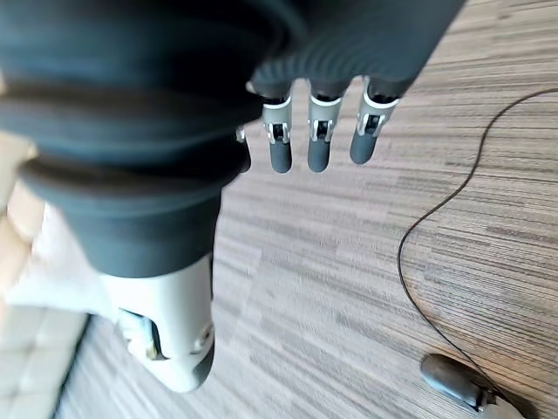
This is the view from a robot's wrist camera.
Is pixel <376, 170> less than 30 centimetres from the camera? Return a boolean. False
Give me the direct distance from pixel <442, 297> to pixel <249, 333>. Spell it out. Fifty-one centimetres
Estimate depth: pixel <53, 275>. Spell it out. One hundred seven centimetres
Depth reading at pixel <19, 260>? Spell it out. One hundred eleven centimetres
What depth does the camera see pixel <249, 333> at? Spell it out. Eighty-one centimetres
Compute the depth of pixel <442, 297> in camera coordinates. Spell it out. Fifty-seven centimetres
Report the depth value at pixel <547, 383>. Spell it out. Forty-five centimetres
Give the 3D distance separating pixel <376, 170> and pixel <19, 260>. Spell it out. One hundred thirty-eight centimetres
